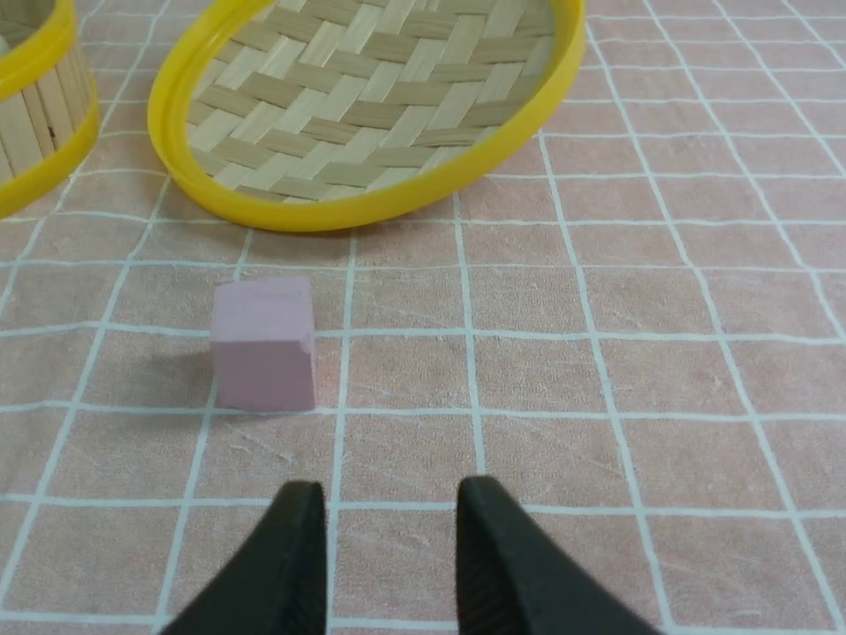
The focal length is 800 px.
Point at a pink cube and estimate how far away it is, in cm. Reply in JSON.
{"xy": [263, 324], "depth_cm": 26.7}
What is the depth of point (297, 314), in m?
0.271
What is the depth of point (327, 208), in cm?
34.6
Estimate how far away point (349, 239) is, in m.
0.357
